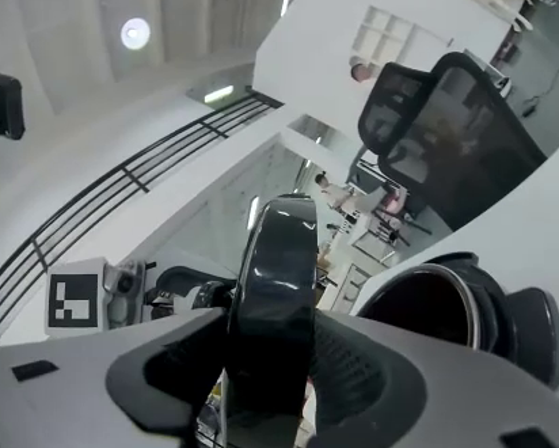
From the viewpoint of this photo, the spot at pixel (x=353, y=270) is 249.2 centimeters away.
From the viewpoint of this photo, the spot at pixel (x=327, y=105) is 353.5 centimeters away.
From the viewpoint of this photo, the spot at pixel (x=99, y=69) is 295.6 centimeters away.
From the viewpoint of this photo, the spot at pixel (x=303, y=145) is 346.6 centimeters away.
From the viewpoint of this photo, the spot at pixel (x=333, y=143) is 527.2 centimeters away.
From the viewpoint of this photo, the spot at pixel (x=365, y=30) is 230.9 centimeters away.
